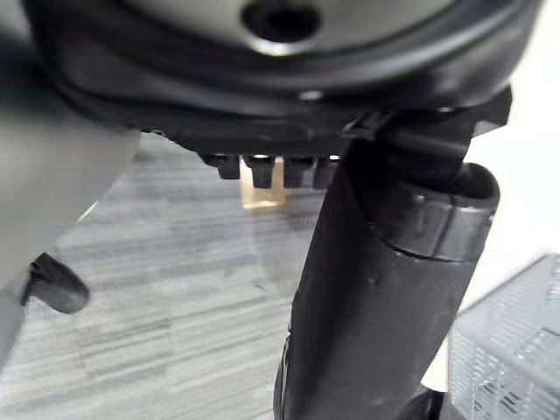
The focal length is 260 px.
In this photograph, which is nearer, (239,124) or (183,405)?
(239,124)

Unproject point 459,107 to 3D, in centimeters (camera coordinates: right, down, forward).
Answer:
(3.1, -2.2, 4.8)

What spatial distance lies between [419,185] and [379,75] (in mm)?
21

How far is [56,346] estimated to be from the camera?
581 mm

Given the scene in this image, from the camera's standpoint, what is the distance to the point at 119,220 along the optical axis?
56.9 cm

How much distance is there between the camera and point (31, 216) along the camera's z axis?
7.0 centimetres

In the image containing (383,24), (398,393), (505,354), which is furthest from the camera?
(505,354)

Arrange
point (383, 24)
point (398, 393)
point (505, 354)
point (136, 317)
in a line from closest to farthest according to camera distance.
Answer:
point (383, 24)
point (398, 393)
point (505, 354)
point (136, 317)

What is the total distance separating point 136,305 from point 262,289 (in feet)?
1.011

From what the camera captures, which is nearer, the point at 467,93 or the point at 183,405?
the point at 467,93

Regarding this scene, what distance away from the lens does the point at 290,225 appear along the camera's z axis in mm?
723

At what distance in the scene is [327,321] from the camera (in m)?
0.061

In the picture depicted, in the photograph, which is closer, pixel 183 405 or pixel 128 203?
pixel 128 203

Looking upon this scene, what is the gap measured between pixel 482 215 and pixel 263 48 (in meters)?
0.048

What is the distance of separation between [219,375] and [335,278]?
2.834ft

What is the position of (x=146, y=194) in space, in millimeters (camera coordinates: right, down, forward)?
(-315, -65, 576)

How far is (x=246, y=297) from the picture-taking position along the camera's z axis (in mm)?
733

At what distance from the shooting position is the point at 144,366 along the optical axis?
0.671 meters

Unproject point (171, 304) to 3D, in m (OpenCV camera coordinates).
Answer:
(-0.296, 0.198, 0.656)

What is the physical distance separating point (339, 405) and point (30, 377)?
841mm

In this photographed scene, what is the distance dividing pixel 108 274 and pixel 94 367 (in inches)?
9.43

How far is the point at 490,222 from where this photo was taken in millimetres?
51

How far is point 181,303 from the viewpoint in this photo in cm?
66.5
